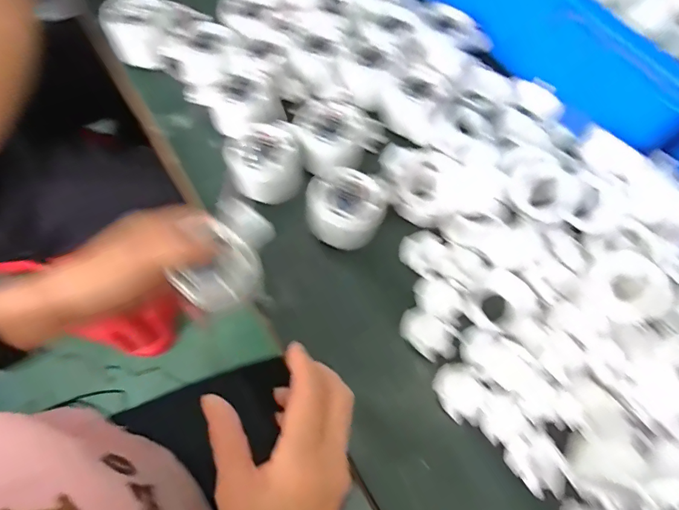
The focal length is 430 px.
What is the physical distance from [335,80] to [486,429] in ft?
1.219

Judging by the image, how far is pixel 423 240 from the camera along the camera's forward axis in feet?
1.353

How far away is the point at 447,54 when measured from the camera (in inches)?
18.30

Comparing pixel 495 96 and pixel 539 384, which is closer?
pixel 539 384

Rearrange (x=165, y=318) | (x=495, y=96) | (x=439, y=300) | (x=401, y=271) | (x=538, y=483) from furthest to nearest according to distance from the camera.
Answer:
(x=165, y=318) > (x=495, y=96) > (x=401, y=271) > (x=439, y=300) > (x=538, y=483)

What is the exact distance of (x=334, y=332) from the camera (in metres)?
0.450

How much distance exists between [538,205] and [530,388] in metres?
0.166

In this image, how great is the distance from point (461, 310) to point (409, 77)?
0.245m

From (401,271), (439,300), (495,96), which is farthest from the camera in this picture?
(495,96)

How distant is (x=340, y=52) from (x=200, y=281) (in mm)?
299

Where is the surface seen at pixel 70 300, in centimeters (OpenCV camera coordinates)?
(-18.2, 3.1, 29.1)

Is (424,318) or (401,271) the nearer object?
(424,318)

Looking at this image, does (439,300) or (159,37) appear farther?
(159,37)

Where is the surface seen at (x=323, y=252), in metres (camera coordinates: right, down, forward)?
(-0.016, -0.003, 0.433)

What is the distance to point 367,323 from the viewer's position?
450 millimetres

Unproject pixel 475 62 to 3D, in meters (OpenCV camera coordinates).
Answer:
(0.148, -0.209, 0.470)

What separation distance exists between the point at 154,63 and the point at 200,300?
31.6 centimetres

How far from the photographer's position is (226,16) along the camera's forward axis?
0.466 m

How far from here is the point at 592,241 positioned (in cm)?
40.1

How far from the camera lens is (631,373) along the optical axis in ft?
1.152

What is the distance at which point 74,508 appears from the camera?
0.678 feet

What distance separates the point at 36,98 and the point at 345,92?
43.5cm

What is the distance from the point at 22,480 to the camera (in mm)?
201
